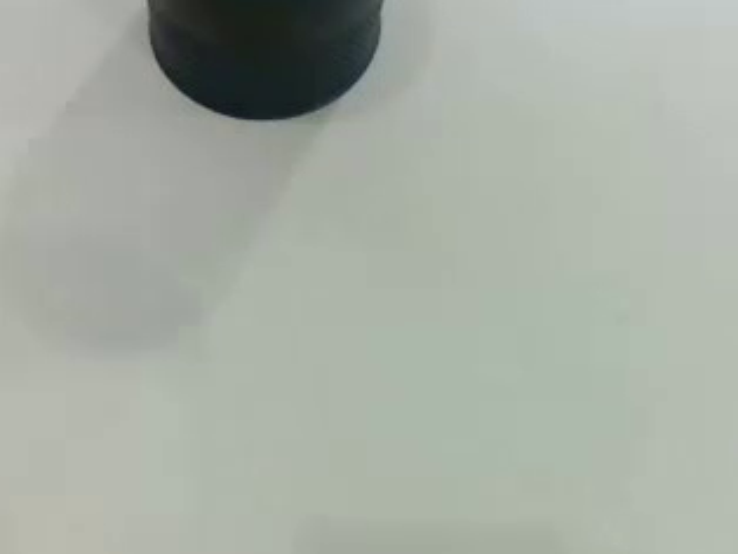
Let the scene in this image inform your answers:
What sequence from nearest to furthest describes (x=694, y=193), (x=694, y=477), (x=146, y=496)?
(x=146, y=496), (x=694, y=477), (x=694, y=193)

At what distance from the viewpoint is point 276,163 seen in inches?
11.12

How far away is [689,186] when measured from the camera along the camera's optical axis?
0.980 ft

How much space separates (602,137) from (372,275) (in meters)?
0.100

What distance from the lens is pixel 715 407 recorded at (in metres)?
0.277

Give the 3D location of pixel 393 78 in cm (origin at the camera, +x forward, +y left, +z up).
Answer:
(29.6, -0.8, 7.0)

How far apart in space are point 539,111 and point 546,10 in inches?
1.78

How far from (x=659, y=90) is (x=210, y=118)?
0.545ft

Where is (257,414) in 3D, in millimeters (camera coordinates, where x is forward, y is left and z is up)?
(259, 35, -42)

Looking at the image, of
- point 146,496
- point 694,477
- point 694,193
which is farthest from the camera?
point 694,193

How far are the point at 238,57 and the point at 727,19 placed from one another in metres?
0.204

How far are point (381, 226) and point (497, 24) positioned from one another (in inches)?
3.66

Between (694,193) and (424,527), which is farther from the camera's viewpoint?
(694,193)

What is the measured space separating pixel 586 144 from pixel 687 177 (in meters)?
0.041

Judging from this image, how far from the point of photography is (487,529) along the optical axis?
257 mm

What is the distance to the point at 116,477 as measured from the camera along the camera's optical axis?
0.817ft

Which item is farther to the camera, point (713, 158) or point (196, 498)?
point (713, 158)

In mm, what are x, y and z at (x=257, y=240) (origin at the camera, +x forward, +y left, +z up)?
(274, 36, 12)

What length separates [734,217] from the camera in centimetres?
29.8

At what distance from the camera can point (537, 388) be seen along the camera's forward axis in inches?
10.70

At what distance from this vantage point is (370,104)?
292 millimetres

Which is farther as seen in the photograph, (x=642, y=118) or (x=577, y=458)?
(x=642, y=118)

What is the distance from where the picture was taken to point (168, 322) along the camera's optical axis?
0.866ft
